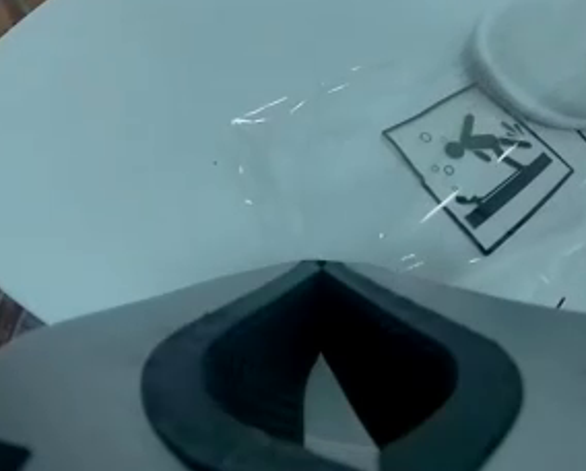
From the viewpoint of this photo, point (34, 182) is 15.4 cm away.
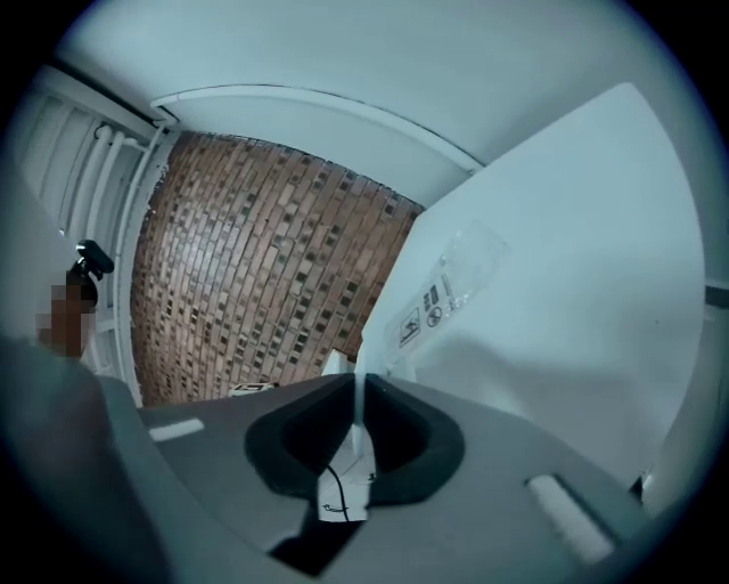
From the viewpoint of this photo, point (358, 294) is 84.0 cm away.
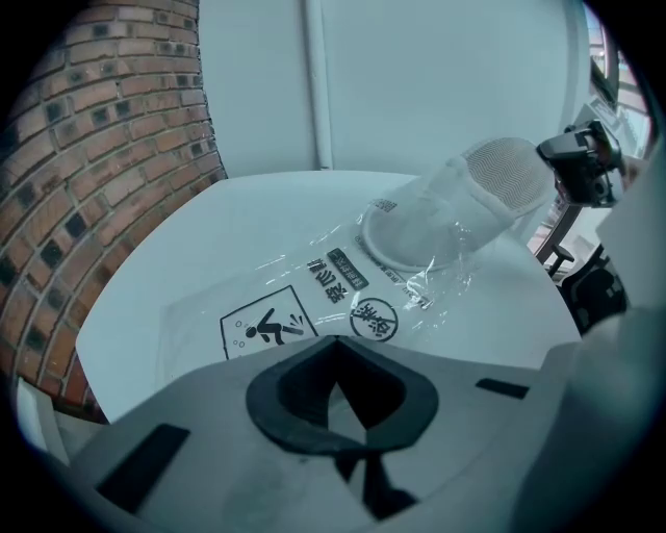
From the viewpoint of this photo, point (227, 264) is 16.7 cm away.
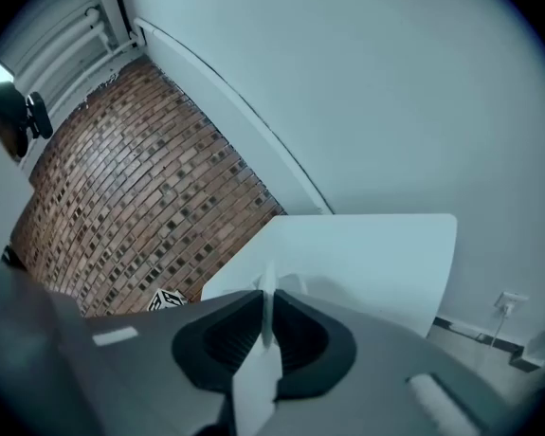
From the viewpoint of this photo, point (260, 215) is 90.1 cm away.
